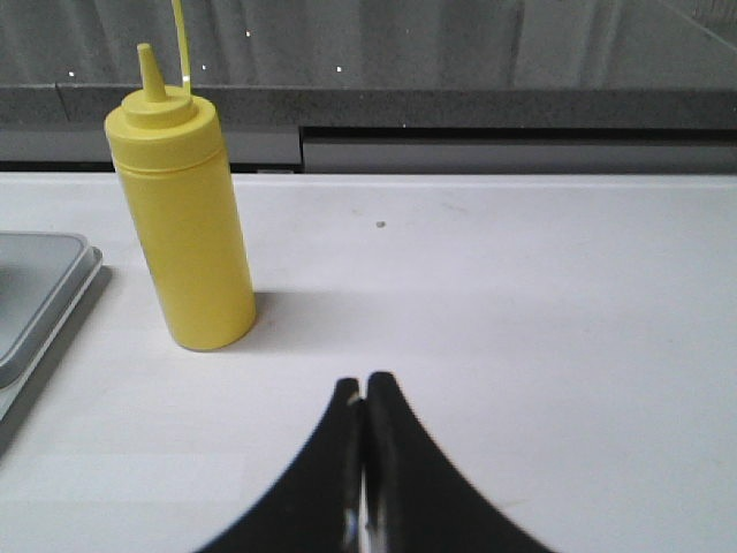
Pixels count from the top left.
Question: Please determine whether the point at (159, 433) is closer to the camera than the point at (433, 264).
Answer: yes

Question: Out of the point at (477, 289) and the point at (683, 364), which is closer in?
Answer: the point at (683, 364)

Question: Is it the point at (502, 144) or the point at (218, 233) that's closer to the camera?
Answer: the point at (218, 233)

Question: What's the depth to the point at (220, 393) in cm?
Answer: 36.8 centimeters

Question: Tell me the distance between the point at (218, 233) and the point at (683, 364). I need it in cm.
Answer: 31.6 centimeters

